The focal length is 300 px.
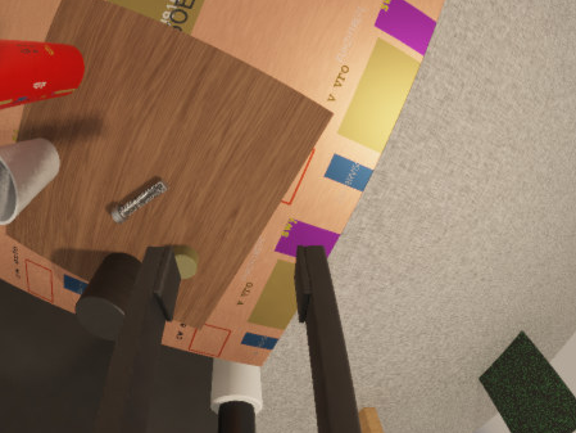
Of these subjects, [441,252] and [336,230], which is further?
[441,252]

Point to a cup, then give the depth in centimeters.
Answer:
[25,171], 19.1 centimeters

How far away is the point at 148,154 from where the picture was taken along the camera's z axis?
272 mm

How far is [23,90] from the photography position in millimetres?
143

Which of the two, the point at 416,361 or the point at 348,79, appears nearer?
the point at 348,79

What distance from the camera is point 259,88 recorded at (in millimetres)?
260

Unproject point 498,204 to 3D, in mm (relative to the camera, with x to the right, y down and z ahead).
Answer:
(1071, -45, 1292)

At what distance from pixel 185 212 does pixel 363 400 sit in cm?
217.6

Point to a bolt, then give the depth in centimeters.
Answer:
[137,201], 27.6 centimeters

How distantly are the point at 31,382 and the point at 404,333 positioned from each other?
171.4 centimetres

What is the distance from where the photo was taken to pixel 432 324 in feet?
5.247

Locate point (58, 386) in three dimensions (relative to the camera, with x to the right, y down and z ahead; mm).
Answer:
(-474, 369, 442)

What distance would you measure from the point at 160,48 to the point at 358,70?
0.187 meters

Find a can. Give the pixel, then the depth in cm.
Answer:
(13,73), 12.4 cm

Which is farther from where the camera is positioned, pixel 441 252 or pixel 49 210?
pixel 441 252

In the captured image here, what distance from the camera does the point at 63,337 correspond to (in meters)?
0.548

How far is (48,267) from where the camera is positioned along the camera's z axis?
31.0cm

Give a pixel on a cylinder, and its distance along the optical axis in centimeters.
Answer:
(186, 261), 30.5 centimeters

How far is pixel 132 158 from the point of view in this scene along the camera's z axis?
10.65 inches

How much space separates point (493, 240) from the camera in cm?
139.1

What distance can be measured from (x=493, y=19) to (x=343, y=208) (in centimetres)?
128.4
